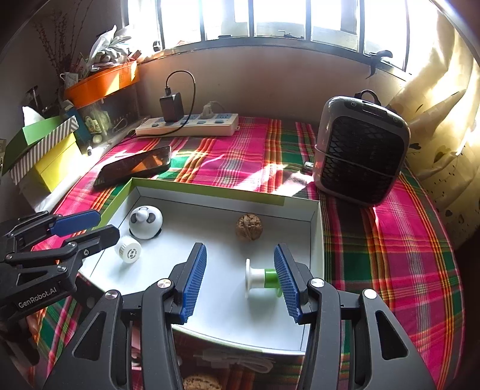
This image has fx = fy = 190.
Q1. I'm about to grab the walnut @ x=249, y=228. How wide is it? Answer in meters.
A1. 0.026 meters

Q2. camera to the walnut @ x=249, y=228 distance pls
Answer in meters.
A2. 0.176 meters

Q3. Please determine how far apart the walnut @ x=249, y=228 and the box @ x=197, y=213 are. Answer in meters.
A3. 0.075 meters

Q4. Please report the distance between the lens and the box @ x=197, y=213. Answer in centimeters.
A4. 22.0 centimeters

